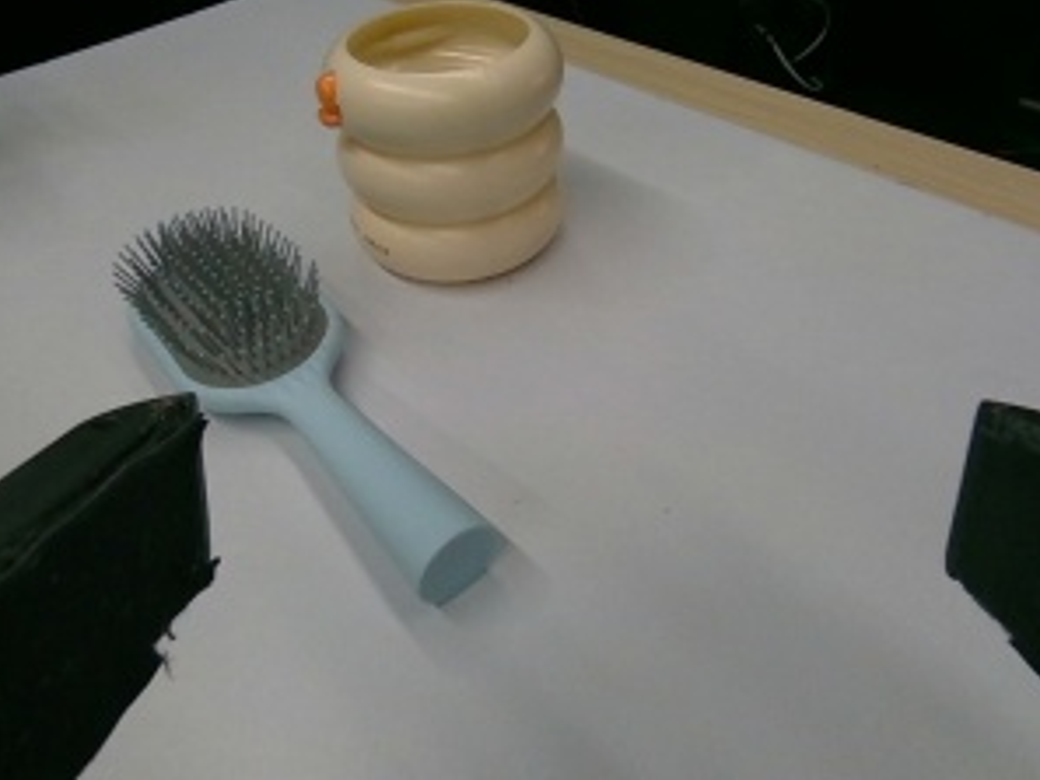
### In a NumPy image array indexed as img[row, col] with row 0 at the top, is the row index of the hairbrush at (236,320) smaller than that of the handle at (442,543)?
Yes

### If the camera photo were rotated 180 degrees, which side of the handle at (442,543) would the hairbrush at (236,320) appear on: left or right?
Right

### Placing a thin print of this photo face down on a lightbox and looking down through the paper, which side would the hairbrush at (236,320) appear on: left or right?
Right

